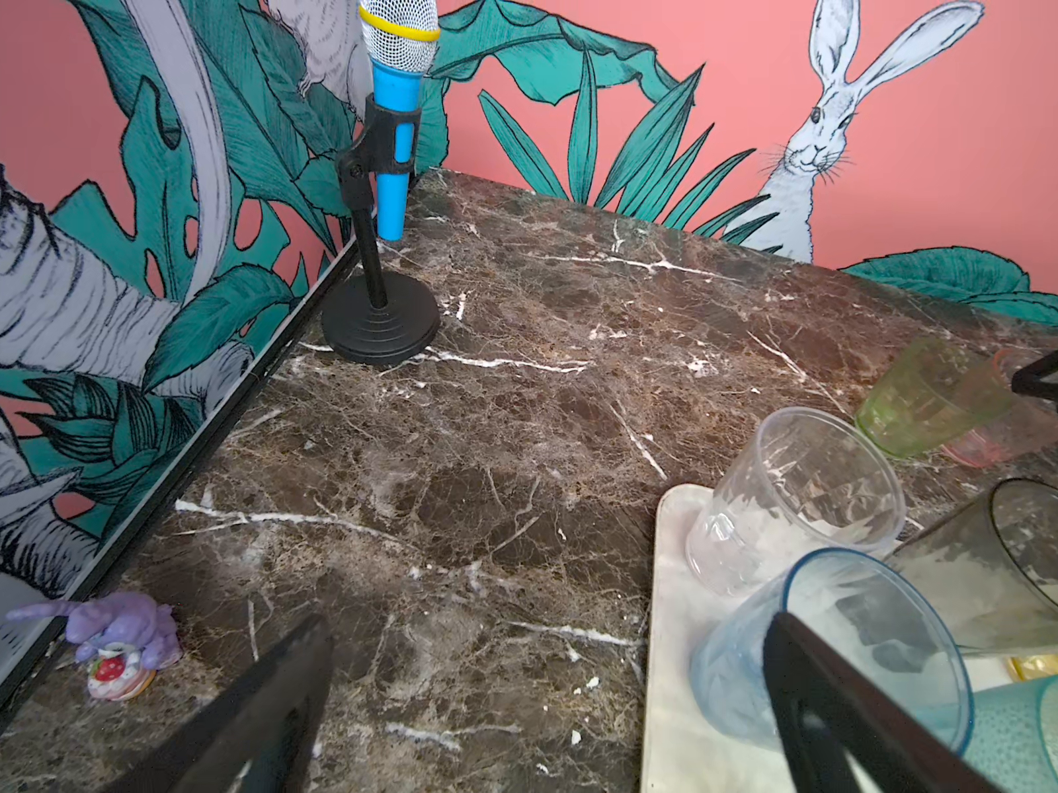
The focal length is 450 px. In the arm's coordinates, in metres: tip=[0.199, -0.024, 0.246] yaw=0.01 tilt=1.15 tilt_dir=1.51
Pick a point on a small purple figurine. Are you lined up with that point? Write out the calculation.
Small purple figurine: at (122, 629)
Spot straight below the gripper: (482, 724)
Offset right in the picture ≈ -0.199 m
Offset up in the picture ≈ 0.038 m
Picture right, in the arm's axes = (cos(yaw), sin(yaw)) = (cos(0.01), sin(0.01)) = (1.000, 0.010)
Picture up, in the arm's axes = (-sin(yaw), cos(yaw)) = (-0.010, 1.000)
Move = offset right × picture right + offset up × picture up = -0.199 × (1.000, 0.010) + 0.038 × (-0.010, 1.000) = (-0.199, 0.036) m
Goal = tip + move = (0.199, -0.024) + (-0.199, 0.036) = (0.000, 0.012) m
Length of the move = √((-0.199)² + 0.036²) = 0.202 m
Lined up (within 0.02 m)? 0.202 ≥ 0.02, so no
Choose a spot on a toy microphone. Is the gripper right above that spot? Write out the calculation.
Toy microphone: at (413, 42)
Spot straight below the gripper: (482, 724)
Offset right in the picture ≈ -0.081 m
Offset up in the picture ≈ 0.334 m
Picture right, in the arm's axes = (cos(yaw), sin(yaw)) = (cos(0.01), sin(0.01)) = (1.000, 0.010)
Picture up, in the arm's axes = (-sin(yaw), cos(yaw)) = (-0.010, 1.000)
Move = offset right × picture right + offset up × picture up = -0.081 × (1.000, 0.010) + 0.334 × (-0.010, 1.000) = (-0.084, 0.333) m
Goal = tip + move = (0.199, -0.024) + (-0.084, 0.333) = (0.115, 0.309) m
Length of the move = √((-0.084)² + 0.333²) = 0.343 m
Lined up (within 0.02 m)? 0.343 ≥ 0.02, so no
